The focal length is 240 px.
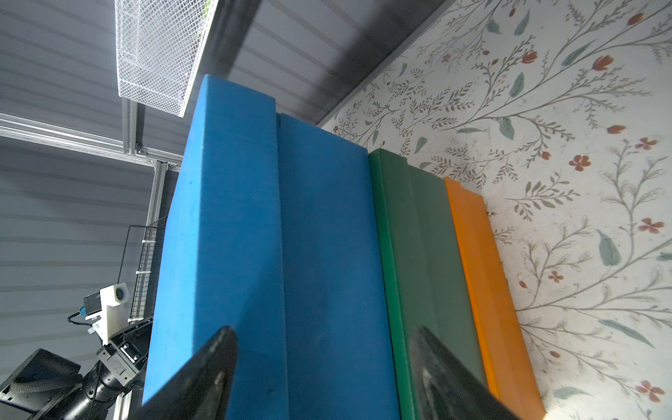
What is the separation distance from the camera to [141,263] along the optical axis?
0.732 m

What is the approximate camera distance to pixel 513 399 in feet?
0.725

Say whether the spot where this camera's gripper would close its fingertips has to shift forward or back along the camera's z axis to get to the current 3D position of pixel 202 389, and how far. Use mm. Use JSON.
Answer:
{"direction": "back", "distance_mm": 29}

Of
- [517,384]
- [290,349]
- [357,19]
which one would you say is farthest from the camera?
[357,19]

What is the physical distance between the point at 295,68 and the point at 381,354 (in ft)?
1.910

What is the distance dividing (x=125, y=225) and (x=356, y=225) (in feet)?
2.871

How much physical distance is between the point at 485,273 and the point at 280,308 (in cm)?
25.0

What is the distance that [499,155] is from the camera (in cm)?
33.1

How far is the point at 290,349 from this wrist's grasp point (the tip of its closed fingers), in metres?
0.037

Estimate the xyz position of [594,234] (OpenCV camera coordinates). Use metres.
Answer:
(0.289, 0.029, 0.253)

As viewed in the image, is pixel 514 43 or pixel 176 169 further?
pixel 176 169

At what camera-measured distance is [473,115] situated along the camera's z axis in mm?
367

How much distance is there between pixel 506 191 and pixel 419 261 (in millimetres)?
219

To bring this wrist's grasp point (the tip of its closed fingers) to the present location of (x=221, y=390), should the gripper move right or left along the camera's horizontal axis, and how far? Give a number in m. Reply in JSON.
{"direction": "left", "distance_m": 0.035}

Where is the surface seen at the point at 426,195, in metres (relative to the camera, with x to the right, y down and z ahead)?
(0.102, -0.010, 0.237)

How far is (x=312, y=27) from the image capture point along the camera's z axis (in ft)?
1.569

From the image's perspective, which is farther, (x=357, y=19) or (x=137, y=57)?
(x=357, y=19)

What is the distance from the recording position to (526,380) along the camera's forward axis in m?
0.256

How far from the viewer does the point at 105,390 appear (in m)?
0.351

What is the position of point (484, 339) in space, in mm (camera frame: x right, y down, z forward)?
(150, 117, 221)

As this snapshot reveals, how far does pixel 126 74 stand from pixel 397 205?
492mm

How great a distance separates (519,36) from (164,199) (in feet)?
3.259

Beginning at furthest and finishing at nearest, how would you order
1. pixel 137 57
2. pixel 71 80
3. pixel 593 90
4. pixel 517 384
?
1. pixel 71 80
2. pixel 137 57
3. pixel 593 90
4. pixel 517 384

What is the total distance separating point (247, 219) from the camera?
115 mm

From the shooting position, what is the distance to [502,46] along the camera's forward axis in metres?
0.346

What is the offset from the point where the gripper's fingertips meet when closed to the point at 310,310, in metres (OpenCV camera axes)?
(-0.009, 0.005, 0.039)
